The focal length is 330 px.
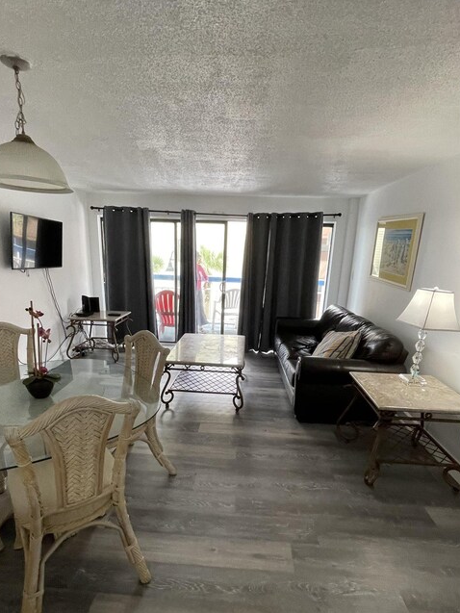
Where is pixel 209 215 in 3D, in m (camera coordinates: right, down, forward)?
(-0.33, -1.37, 5.33)

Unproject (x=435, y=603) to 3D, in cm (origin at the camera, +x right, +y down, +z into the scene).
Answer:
(98, 142, 141)

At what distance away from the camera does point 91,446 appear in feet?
4.13

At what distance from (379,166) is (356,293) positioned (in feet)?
6.81

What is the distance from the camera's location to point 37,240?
3.92 m

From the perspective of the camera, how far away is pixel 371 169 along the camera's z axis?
3484mm

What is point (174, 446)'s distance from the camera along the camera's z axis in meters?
2.58

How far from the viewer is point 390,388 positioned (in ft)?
7.74

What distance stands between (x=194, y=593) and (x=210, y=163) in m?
3.34

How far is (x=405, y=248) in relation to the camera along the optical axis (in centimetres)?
355

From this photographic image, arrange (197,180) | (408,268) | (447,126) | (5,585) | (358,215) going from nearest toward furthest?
(5,585) → (447,126) → (408,268) → (197,180) → (358,215)

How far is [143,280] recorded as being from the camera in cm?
541

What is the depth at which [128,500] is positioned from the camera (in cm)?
197

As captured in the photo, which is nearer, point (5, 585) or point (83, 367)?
point (5, 585)

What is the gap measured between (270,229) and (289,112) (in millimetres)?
3128

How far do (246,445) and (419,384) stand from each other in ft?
4.67

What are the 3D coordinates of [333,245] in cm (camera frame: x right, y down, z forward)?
(164, -91, 540)

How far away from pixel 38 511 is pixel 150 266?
14.6ft

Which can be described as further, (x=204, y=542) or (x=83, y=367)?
(x=83, y=367)

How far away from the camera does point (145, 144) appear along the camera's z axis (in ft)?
9.37

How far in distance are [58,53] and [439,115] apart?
2.07m

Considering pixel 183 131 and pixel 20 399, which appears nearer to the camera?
pixel 20 399

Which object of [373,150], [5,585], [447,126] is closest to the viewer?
[5,585]
